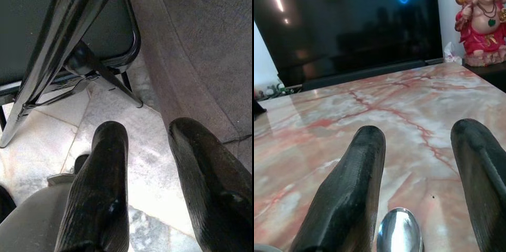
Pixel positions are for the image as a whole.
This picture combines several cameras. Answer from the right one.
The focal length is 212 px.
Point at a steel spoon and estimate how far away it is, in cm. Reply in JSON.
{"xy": [399, 231], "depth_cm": 17.8}
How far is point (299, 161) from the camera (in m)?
0.347
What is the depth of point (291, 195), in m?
0.277
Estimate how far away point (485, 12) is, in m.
1.119
